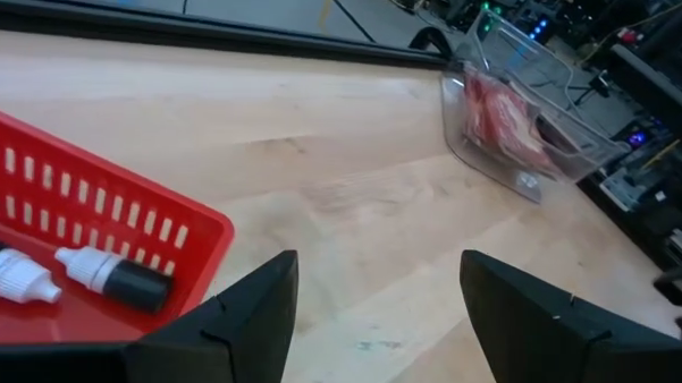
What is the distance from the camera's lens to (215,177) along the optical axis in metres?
0.240

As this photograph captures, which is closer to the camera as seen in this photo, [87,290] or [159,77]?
[87,290]

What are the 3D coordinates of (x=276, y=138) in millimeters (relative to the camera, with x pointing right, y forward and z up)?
(-51, 293, 42)

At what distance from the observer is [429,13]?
4395mm

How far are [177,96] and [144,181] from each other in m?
0.148

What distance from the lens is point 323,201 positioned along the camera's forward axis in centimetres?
27.3

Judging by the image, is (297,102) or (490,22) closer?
(297,102)

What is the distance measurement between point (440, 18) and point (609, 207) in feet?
14.929

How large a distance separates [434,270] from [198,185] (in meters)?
0.180

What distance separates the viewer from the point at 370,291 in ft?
0.783

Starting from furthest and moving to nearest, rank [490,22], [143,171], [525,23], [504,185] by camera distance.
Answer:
[525,23] > [490,22] > [504,185] > [143,171]

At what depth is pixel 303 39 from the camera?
38.9cm

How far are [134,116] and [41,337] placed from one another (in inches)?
5.72

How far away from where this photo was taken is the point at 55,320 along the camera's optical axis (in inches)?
5.94

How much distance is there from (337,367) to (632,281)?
16.47 inches

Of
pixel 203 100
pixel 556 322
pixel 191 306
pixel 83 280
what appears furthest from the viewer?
pixel 203 100

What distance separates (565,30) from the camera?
4.555 m

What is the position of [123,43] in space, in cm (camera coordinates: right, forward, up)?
(-16.6, 28.1, 11.3)

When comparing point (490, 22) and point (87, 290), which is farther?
point (490, 22)

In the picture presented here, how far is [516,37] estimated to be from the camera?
52.8cm

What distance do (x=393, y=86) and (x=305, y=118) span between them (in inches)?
6.85

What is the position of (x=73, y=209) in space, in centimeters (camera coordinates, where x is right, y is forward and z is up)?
(-11.4, 15.5, -0.8)

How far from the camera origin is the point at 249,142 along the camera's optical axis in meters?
0.277
